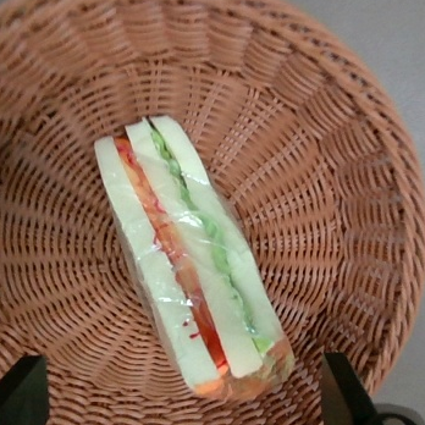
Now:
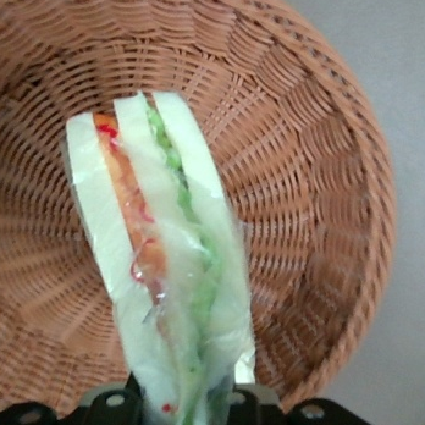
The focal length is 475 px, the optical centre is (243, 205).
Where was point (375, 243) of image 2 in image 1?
[410, 244]
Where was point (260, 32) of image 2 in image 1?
[277, 41]
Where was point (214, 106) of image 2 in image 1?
[232, 122]
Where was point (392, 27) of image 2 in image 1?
[400, 29]
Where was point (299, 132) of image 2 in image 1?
[320, 140]
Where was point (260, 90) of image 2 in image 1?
[277, 102]
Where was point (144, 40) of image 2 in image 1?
[158, 62]
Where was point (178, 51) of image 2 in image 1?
[193, 70]
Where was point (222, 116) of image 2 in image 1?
[242, 131]
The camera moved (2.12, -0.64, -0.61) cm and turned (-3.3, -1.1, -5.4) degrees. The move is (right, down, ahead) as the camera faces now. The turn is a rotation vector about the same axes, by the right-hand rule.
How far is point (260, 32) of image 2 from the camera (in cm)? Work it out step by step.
In image 1: (277, 41)
Lens distortion: small
With the camera's turn undone = (277, 41) rotated by (3.3, 1.1, 5.4) degrees = (304, 14)
Parallax in x = 304 - 260 = 44 px
Pixels from centre = 304 - 243 = 61 px
Depth = (focal length · move right - pixels from centre · move ahead) / parallax = (475 · 2.12 - 61 · (-0.61)) / 44 = (1007 - (-37.21)) / 44 = 1044.21 / 44 = 23.7 cm
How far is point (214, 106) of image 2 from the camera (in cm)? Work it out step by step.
In image 1: (232, 122)
Lens distortion: small
With the camera's turn undone = (232, 122) rotated by (3.3, 1.1, 5.4) degrees = (250, 93)
Parallax in x = 250 - 214 = 36 px
Pixels from centre = 250 - 243 = 7 px
Depth = (focal length · move right - pixels from centre · move ahead) / parallax = (475 · 2.12 - 7 · (-0.61)) / 36 = (1007 - (-4.27)) / 36 = 1011.27 / 36 = 28.1 cm
